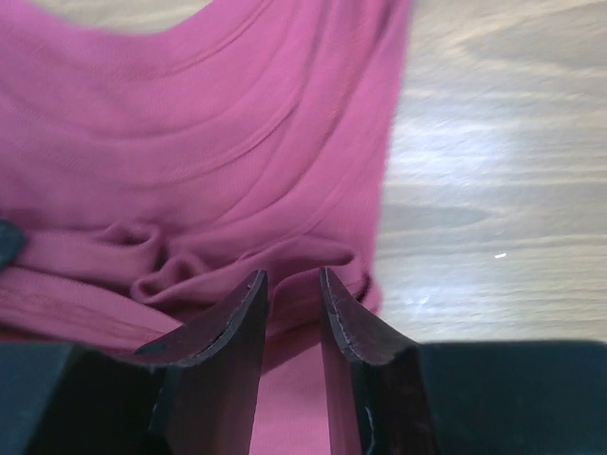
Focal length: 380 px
How far is point (198, 172) located from point (300, 421)? Report lengths in cm.
Answer:
It's about 12.5 centimeters.
How long would a straight line from point (106, 300) to point (174, 298) be? Report lengths in cm.
Answer:
I get 3.0 centimeters.
Checking: how far is point (468, 154) from my camera right now? Report lengths in cm.
Answer:
Around 16.4 centimeters.
I want to know how far point (204, 33) is from the camera. Report lengths in cm.
Answer:
The depth is 15.9 centimeters.
Measure the straight-line distance from point (468, 154) to point (454, 203). Report lengths in cm.
Answer:
Roughly 2.2 centimeters in a straight line.
